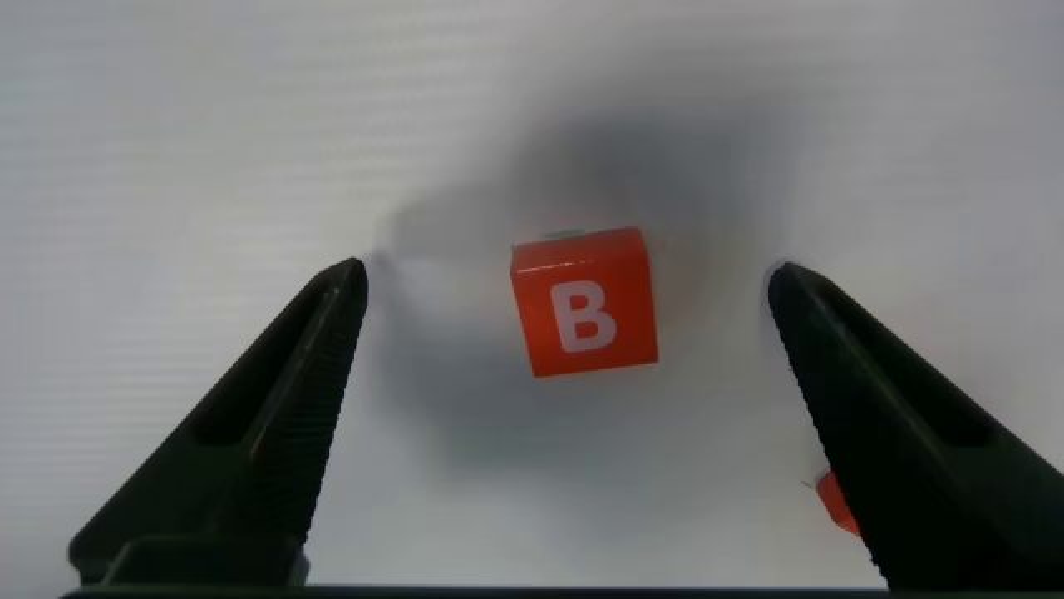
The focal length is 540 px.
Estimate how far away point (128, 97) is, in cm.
12.1
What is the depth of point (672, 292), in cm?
13.3
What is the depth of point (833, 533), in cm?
16.4
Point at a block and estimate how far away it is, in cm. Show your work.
Position in the image: (577, 275)
Opposite edges: (576, 237), (595, 370)
Apparent size = sqrt((595 - 576)^2 + (370 - 237)^2) = 134 px
Actual size ≈ 3.1 cm
Distance = focal length * actual size / apparent size = 540 * 3.1 / 134 = 12.5 cm
